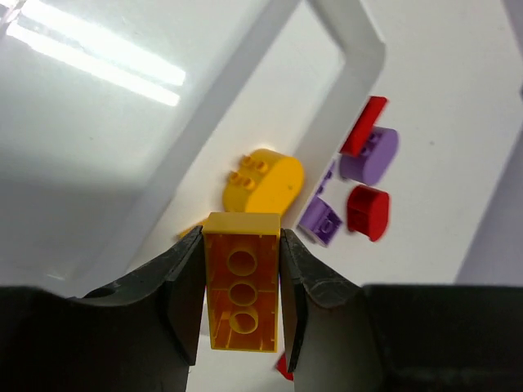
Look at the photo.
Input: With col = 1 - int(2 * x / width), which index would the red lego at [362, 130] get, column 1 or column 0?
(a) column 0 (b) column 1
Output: (a) column 0
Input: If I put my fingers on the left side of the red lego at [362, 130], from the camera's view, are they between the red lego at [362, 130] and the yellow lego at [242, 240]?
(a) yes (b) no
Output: (a) yes
